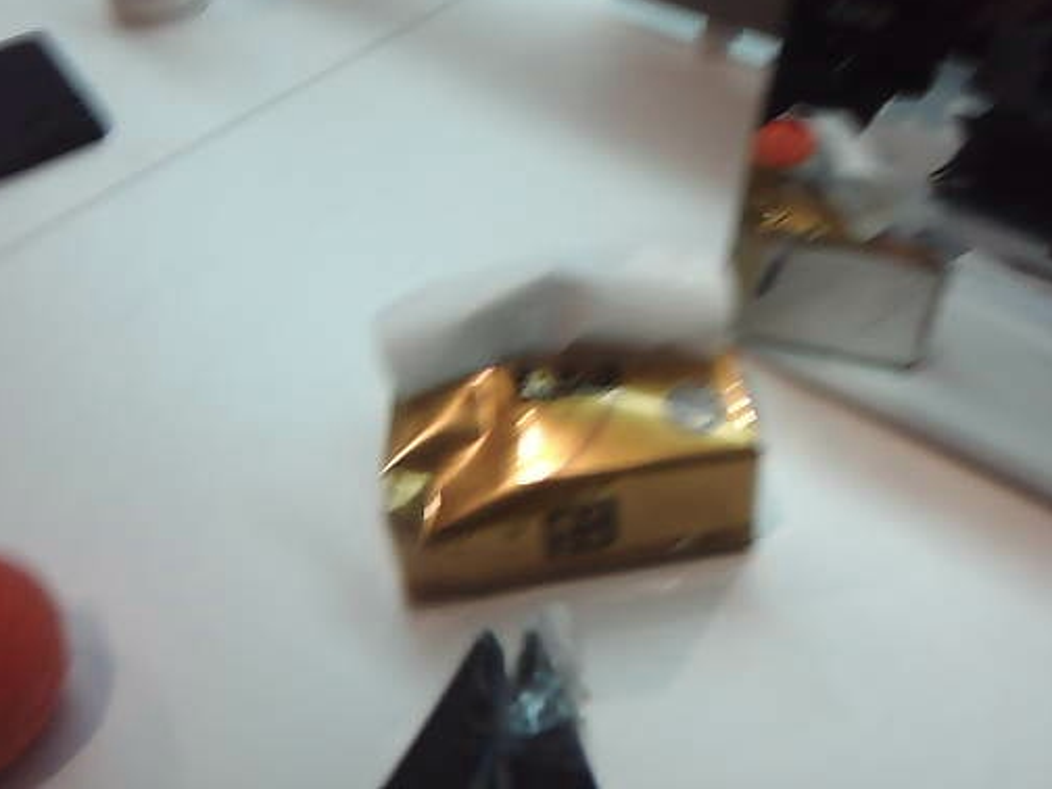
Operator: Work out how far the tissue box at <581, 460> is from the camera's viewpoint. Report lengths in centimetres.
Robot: 32.4 centimetres
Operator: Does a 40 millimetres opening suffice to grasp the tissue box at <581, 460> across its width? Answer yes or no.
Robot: No
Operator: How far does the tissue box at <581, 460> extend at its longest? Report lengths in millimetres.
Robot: 129 millimetres
